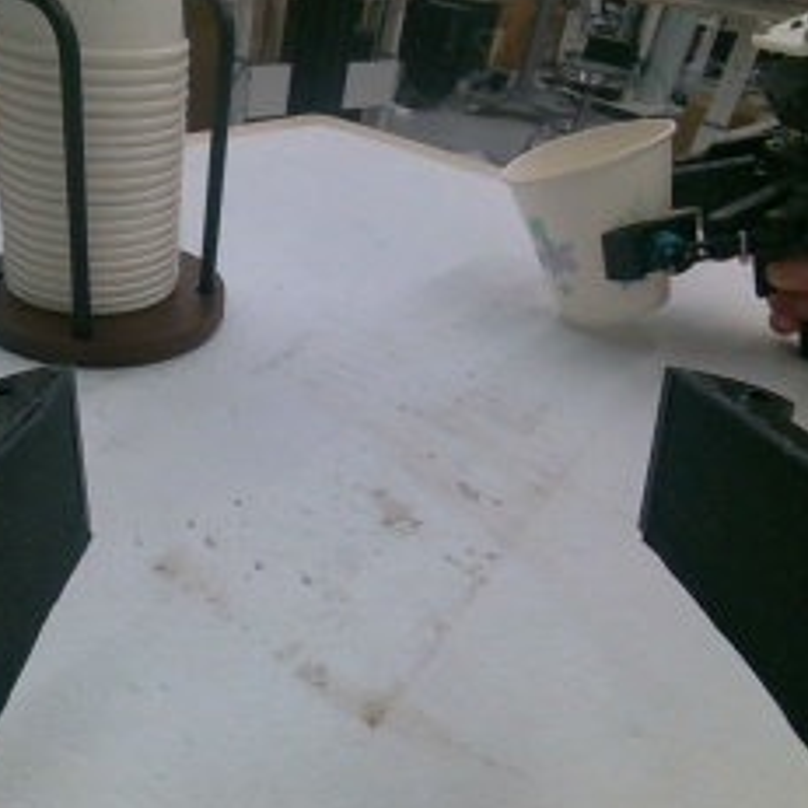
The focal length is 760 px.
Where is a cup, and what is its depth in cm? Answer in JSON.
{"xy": [589, 183], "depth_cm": 33.7}
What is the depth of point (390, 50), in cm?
286.8
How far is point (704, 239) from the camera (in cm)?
33.0
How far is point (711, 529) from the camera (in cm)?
8.9
